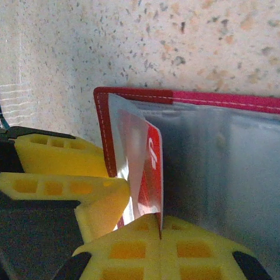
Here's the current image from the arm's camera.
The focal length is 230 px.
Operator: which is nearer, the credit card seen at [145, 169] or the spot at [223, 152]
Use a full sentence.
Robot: Between the credit card seen at [145, 169] and the spot at [223, 152], the one more in the foreground is the spot at [223, 152].
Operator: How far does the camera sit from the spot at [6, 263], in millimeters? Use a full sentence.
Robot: The depth of the spot at [6, 263] is 95 millimeters.
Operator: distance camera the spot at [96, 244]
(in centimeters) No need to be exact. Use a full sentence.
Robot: The range from the camera to the spot at [96, 244] is 7 centimeters.
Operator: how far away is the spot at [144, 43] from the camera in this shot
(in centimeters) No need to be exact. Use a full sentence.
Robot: The camera sees the spot at [144, 43] at a depth of 10 centimeters.
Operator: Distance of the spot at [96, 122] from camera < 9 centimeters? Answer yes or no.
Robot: No.
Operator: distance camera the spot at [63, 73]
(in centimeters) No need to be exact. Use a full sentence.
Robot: From where the picture was taken, the spot at [63, 73] is about 19 centimeters away.
